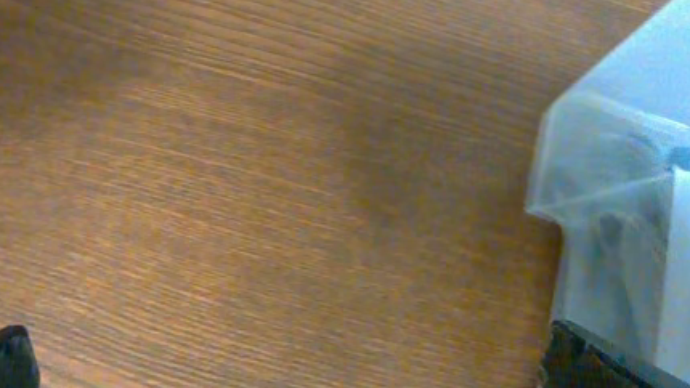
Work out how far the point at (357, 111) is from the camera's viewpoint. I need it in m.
Around 0.252 meters
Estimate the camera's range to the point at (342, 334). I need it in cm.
Around 22.8 centimeters
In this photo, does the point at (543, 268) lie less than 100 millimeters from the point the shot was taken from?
No
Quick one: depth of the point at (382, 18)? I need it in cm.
Around 26.6 centimeters
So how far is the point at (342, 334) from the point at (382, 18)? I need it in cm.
Around 15.6 centimeters
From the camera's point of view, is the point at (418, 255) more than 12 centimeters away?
Yes
